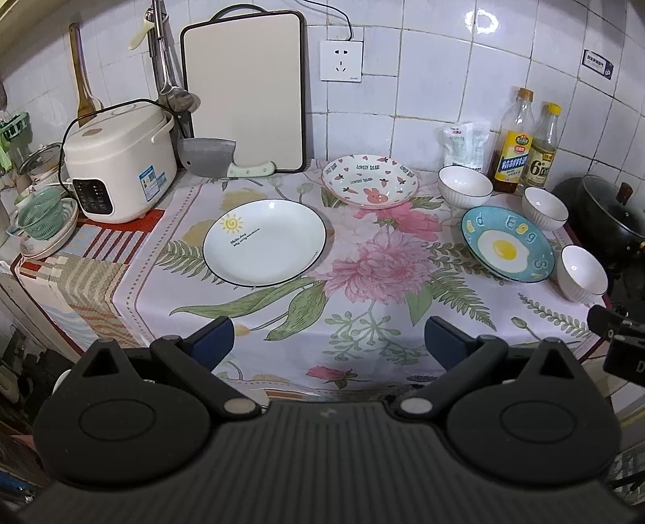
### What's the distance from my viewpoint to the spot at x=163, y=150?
57.6 centimetres

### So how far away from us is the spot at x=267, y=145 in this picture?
64.4 centimetres

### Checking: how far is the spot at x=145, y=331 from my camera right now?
47.1 centimetres

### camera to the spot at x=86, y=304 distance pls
45.2 centimetres

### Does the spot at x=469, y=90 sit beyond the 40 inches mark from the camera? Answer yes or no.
no

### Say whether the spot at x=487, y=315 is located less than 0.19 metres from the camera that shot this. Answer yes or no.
no

